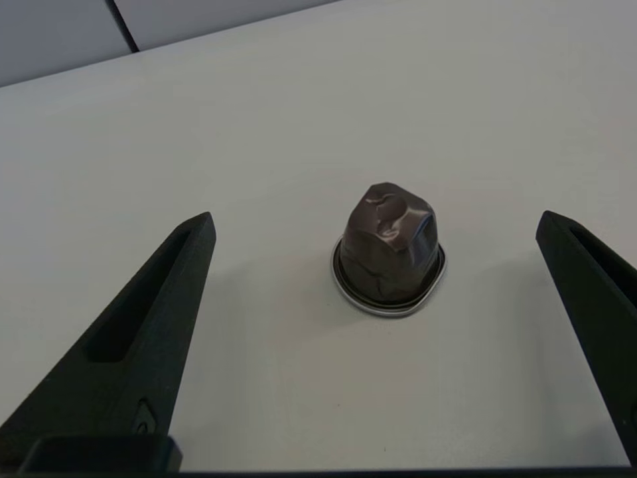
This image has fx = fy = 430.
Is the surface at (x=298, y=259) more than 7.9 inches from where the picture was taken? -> nope
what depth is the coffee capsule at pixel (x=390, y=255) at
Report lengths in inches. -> around 4.6 inches
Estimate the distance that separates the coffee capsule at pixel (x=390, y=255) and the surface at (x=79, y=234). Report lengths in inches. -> around 4.9 inches
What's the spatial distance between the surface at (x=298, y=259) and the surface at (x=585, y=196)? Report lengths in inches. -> around 4.2 inches
